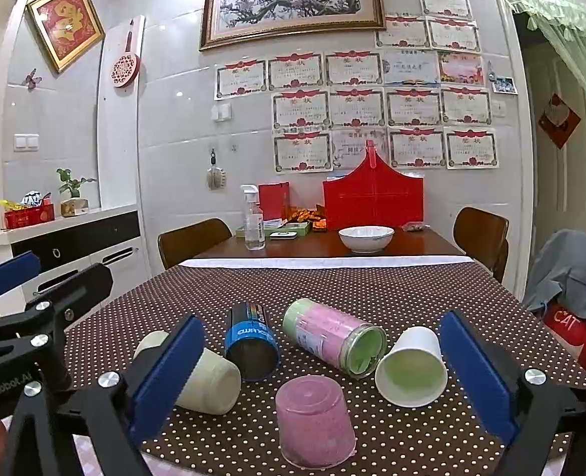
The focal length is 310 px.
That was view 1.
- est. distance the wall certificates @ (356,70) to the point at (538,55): 171cm
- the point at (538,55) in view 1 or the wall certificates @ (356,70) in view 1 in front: the wall certificates @ (356,70) in view 1
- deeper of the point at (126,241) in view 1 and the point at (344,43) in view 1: the point at (126,241) in view 1
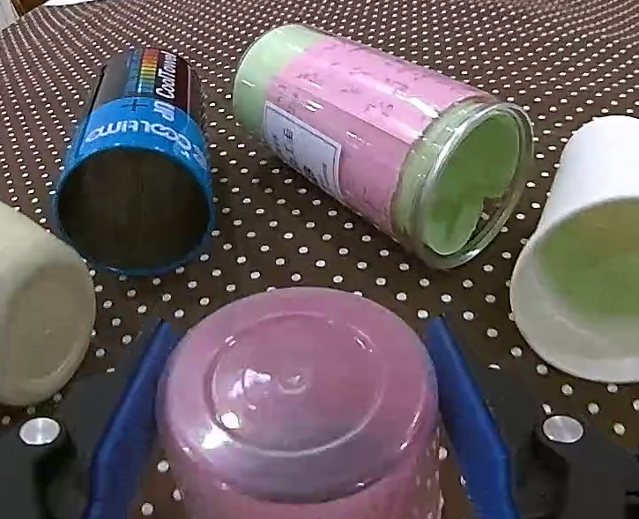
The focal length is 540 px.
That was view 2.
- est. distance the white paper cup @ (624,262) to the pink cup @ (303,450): 15cm
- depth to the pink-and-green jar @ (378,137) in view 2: 19cm
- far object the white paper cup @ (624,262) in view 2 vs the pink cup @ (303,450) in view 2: the white paper cup
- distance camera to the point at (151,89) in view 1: 150cm
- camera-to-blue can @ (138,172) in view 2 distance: 20cm
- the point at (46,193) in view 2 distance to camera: 28cm
